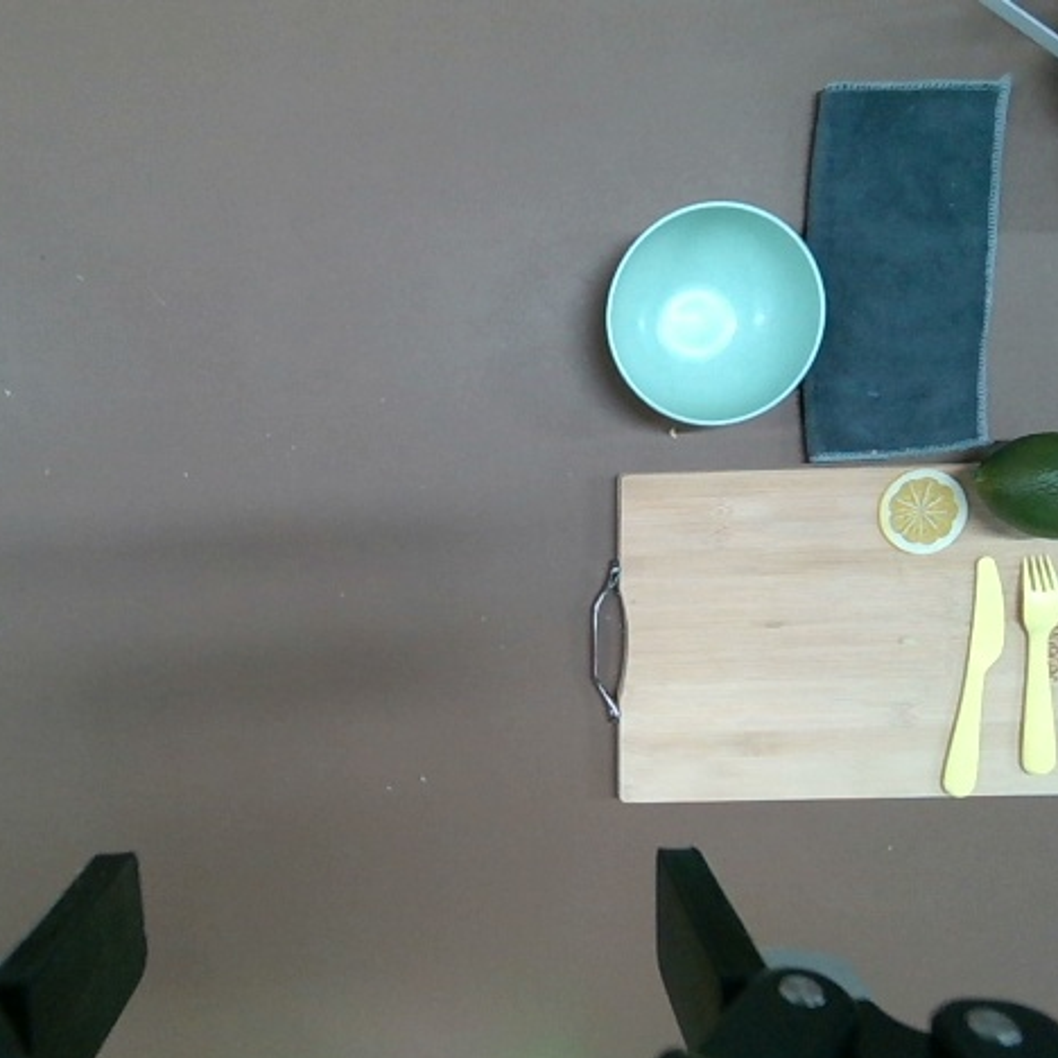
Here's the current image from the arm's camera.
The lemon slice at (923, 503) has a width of 5.7 cm.
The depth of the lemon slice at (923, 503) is 58.7 cm.
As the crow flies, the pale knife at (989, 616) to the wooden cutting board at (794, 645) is 13.4 cm.
